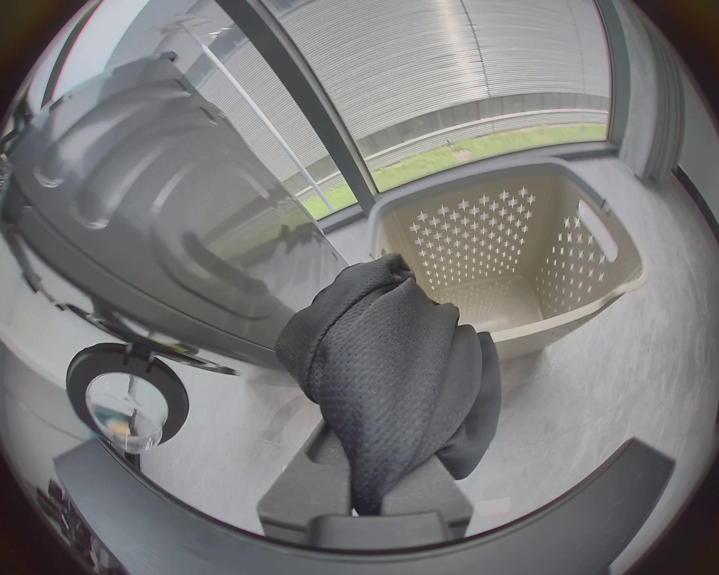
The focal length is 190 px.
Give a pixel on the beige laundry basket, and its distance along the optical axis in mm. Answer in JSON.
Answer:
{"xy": [524, 255], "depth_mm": 390}

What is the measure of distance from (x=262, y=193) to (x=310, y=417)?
64.4cm

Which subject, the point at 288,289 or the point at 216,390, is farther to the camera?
the point at 216,390

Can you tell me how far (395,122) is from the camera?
1.938ft

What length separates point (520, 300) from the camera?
43.8cm

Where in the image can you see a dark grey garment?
(397, 366)

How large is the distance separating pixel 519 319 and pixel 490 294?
106mm

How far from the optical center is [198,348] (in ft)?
0.63

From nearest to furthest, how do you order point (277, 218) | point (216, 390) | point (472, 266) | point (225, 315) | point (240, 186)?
point (225, 315) < point (240, 186) < point (277, 218) < point (472, 266) < point (216, 390)

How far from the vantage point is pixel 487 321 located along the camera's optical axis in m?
0.46

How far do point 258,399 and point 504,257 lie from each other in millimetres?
971

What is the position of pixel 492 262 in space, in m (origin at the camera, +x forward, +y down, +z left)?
(0.435, -0.061, -0.338)

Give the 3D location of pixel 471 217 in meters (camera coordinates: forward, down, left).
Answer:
(0.334, -0.134, -0.217)

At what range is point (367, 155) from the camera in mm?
708

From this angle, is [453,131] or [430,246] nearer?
[430,246]

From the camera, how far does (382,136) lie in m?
0.64

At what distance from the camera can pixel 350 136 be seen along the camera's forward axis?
0.62 metres

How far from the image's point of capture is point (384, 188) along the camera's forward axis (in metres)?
0.84

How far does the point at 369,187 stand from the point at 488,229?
49.5cm
